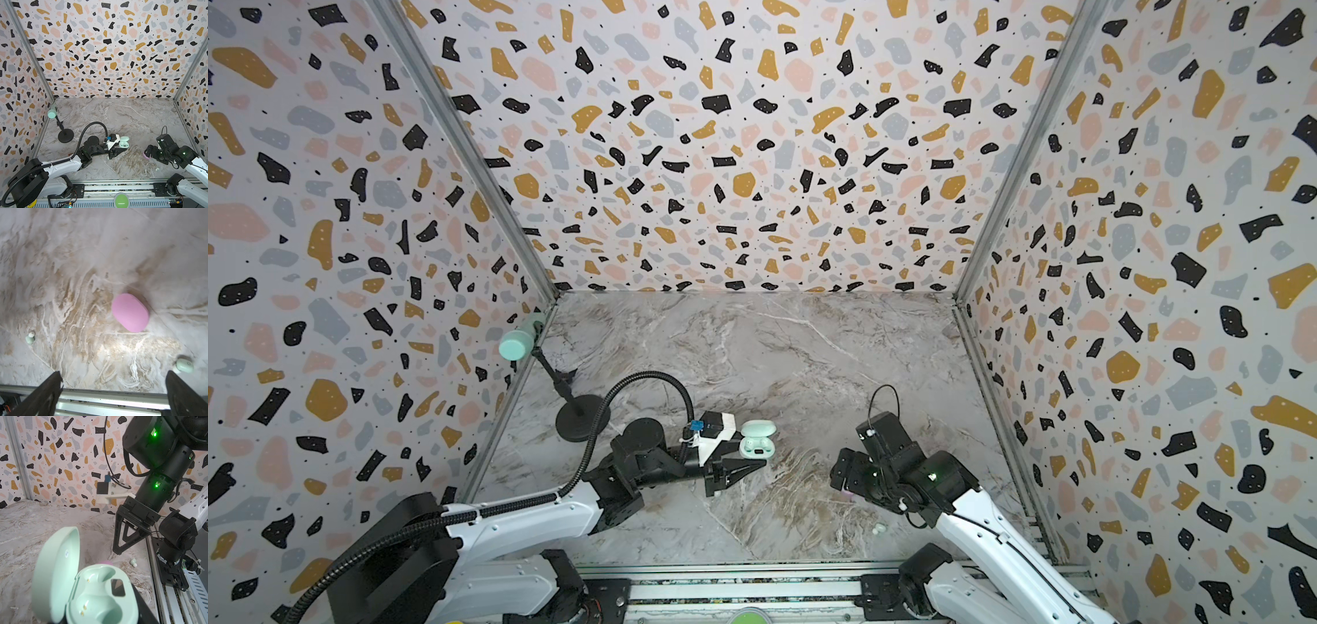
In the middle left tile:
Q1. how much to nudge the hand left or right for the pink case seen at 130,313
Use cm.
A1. Right: 2.7 cm.

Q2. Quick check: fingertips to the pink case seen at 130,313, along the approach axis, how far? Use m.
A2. 0.086 m.

